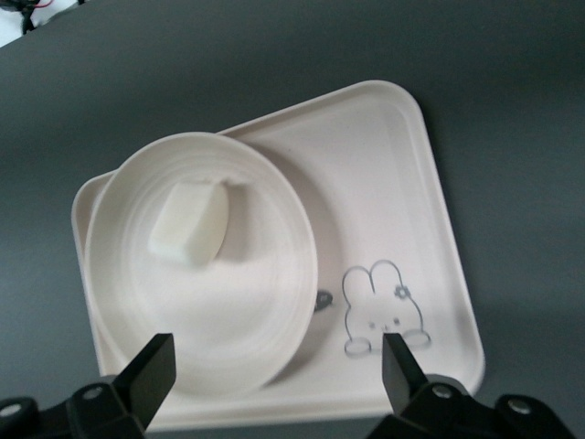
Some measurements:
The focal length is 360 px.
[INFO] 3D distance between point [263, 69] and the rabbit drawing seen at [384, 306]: 20 cm
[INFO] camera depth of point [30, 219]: 35 cm
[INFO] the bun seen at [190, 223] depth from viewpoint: 25 cm
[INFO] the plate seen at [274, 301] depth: 26 cm
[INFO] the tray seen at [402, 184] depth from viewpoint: 24 cm
